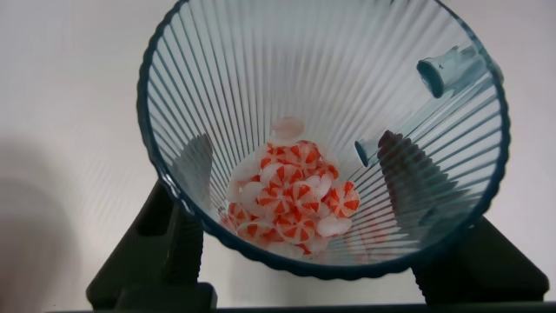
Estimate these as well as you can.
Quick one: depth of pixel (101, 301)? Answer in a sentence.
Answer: From the look of it, pixel (101, 301) is 2.4 in from the camera.
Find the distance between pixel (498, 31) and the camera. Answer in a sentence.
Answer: Measured from the camera, pixel (498, 31) is 10.7 in away.
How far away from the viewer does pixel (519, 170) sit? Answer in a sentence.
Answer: From the viewpoint of this photo, pixel (519, 170) is 8.4 in away.
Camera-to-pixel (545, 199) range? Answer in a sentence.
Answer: The estimated depth of pixel (545, 199) from the camera is 8.1 in.
